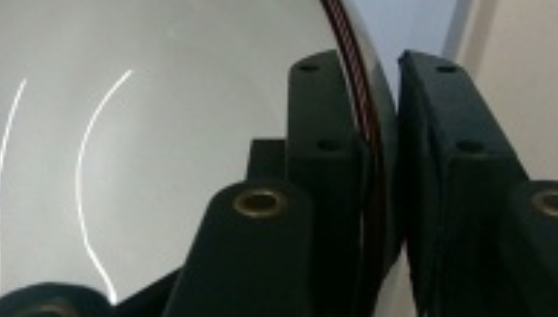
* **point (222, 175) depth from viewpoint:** 157 mm
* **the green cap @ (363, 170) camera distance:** not in view
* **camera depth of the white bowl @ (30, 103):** 172 mm
